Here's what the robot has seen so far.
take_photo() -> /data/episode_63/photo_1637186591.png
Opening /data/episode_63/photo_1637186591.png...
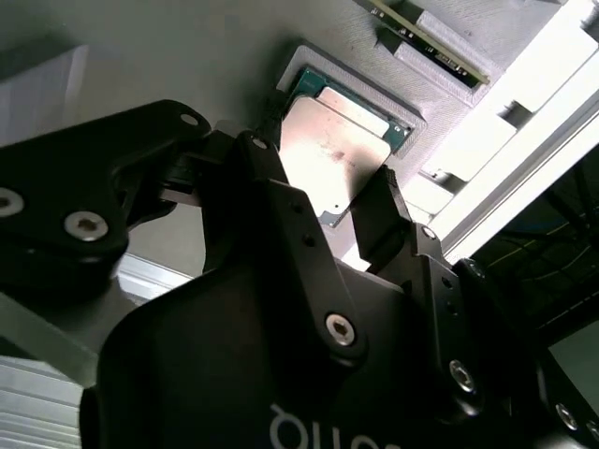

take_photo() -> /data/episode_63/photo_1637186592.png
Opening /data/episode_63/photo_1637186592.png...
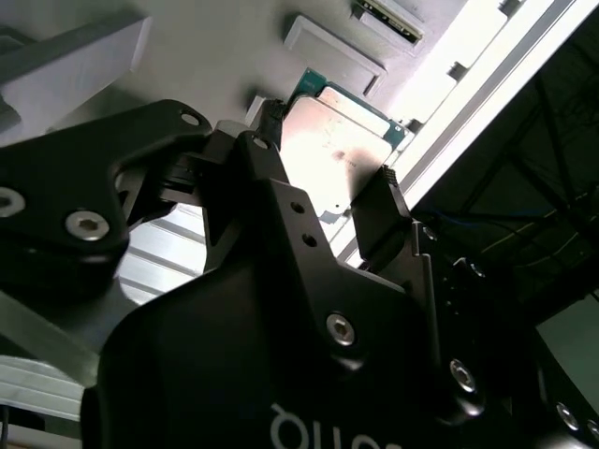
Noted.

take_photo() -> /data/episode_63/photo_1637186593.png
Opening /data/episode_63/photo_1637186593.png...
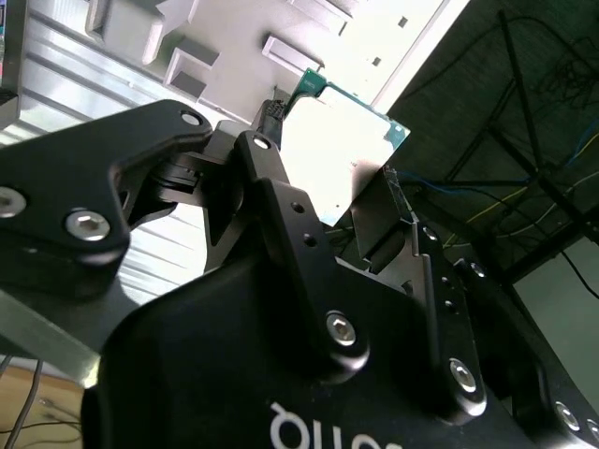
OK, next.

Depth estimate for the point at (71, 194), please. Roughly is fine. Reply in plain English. The point at (71, 194) sits 0.07 m from the camera.
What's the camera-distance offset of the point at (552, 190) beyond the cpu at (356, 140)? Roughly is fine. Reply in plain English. The point at (552, 190) sits deeper in the scene than the cpu at (356, 140), by 0.85 m.
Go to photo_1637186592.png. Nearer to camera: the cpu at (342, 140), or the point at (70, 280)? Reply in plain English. Of the cpu at (342, 140) and the point at (70, 280), the camera is closer to the point at (70, 280).
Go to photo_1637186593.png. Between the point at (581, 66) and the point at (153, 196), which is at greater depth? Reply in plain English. From the camera's viewpoint, the farther of the point at (581, 66) and the point at (153, 196) is the point at (581, 66).
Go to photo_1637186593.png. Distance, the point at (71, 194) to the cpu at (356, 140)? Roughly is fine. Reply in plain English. The point at (71, 194) and the cpu at (356, 140) sit about 0.10 m from each other.
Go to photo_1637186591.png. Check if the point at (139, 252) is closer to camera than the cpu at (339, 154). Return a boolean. false
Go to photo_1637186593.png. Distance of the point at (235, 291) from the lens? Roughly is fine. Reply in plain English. The camera sees the point at (235, 291) at a depth of 0.07 m.
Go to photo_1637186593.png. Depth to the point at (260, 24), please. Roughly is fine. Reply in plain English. Seen from the camera, the point at (260, 24) lies at a depth of 0.33 m.
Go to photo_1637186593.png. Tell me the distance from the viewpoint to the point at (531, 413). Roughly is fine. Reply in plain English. The picture puts the point at (531, 413) at a depth of 0.09 m.
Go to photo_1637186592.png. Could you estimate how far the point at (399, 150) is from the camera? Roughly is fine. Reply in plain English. Seen from the camera, the point at (399, 150) lies at a depth of 0.25 m.
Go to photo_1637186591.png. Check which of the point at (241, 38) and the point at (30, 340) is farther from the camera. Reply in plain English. Of the pair the point at (241, 38) and the point at (30, 340), the one farther out is the point at (241, 38).
